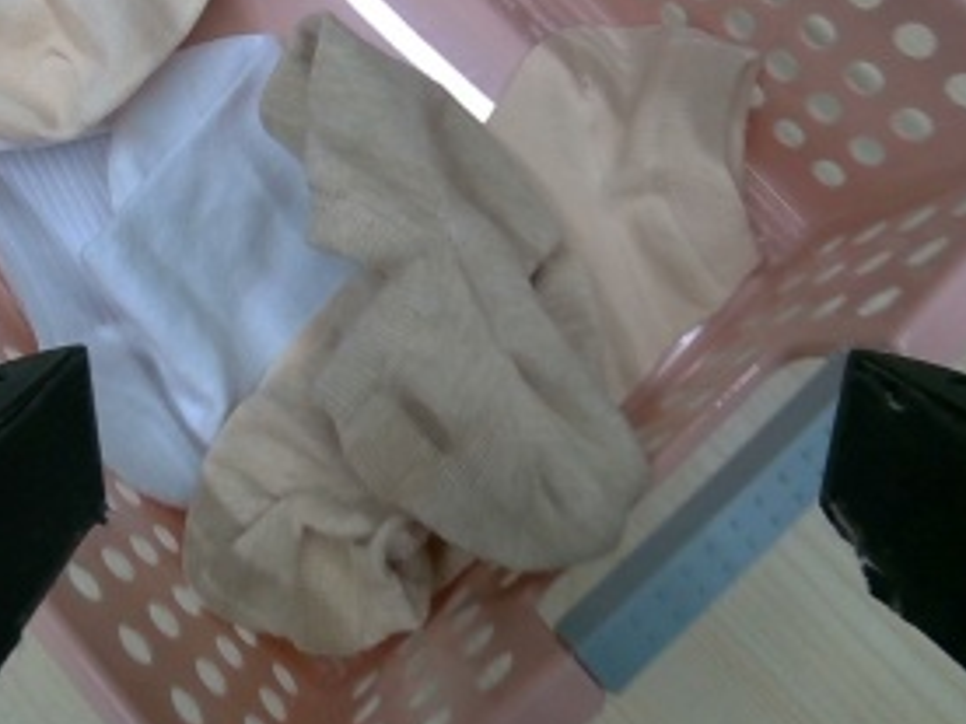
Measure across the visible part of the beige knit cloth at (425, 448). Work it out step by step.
Actual size ≈ 12.9 cm
Endpoints: (393, 630), (483, 131)
Size in the image = sqrt((483 - 393)^2 + (630 - 131)^2) = 507 px
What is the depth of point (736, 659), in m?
0.209
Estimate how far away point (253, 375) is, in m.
0.204
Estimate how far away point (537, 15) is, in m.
0.231
